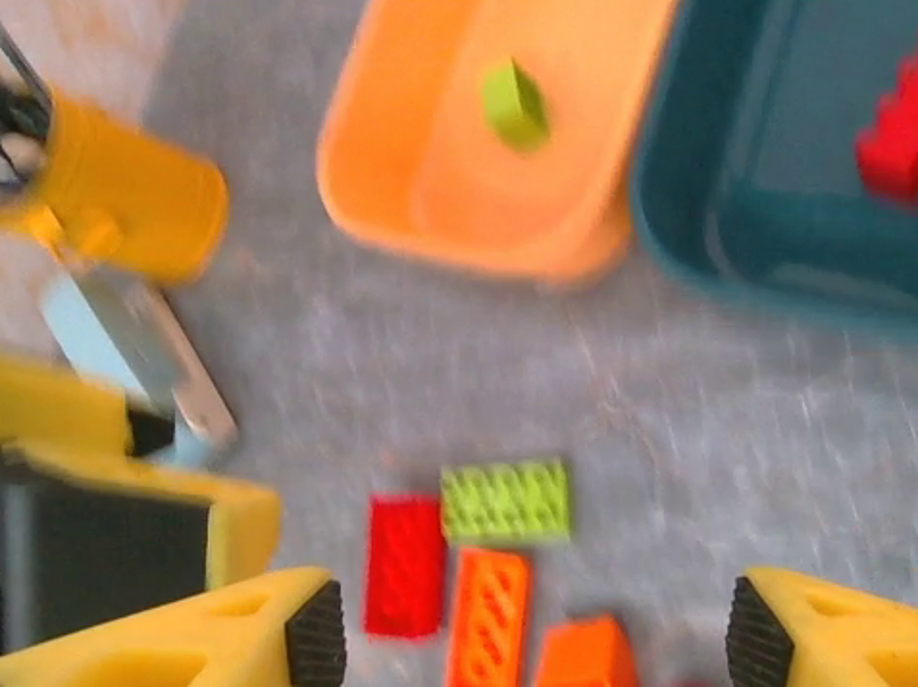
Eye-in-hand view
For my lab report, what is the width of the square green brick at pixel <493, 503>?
1.4 in.
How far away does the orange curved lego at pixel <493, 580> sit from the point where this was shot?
13.2 in.
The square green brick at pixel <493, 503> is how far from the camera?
13.6 in.
